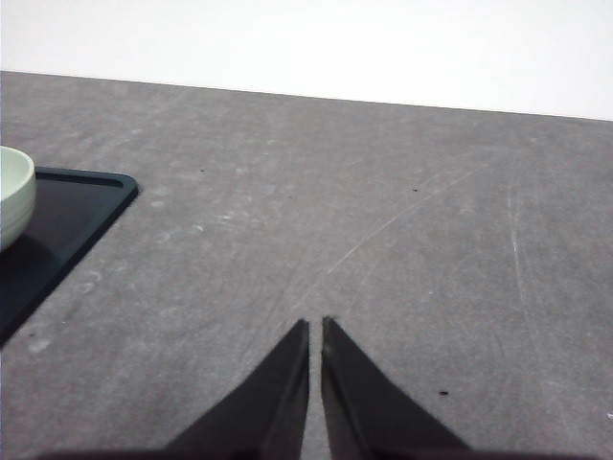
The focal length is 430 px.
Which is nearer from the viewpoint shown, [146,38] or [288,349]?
[288,349]

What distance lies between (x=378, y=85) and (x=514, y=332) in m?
0.495

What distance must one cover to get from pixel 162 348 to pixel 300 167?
0.274 m

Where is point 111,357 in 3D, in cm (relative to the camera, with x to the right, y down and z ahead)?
(-11.9, 7.6, 25.6)

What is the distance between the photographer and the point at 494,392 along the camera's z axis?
251 millimetres

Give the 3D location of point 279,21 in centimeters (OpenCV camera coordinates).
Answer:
(-5.3, -30.9, 64.9)

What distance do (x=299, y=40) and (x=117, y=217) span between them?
0.422 meters

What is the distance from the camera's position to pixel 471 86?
26.65 inches

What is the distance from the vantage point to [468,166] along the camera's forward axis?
0.513 m

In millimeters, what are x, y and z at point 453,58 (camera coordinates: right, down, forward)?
(209, -256, 657)

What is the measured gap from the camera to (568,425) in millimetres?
236

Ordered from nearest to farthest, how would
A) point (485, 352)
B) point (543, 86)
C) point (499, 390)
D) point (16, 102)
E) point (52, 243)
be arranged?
point (499, 390), point (485, 352), point (52, 243), point (16, 102), point (543, 86)

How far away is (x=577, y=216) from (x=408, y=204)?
6.52 inches

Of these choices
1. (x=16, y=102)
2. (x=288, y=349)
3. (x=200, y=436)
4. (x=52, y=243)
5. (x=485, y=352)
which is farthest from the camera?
(x=16, y=102)

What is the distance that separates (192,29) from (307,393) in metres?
0.682

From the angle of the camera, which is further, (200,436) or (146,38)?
(146,38)

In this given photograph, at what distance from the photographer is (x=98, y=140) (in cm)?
51.1

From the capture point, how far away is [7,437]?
0.212m

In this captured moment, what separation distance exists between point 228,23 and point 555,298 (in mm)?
581

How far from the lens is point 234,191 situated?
430mm

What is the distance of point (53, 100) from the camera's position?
0.619 metres

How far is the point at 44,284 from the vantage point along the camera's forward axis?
0.965ft
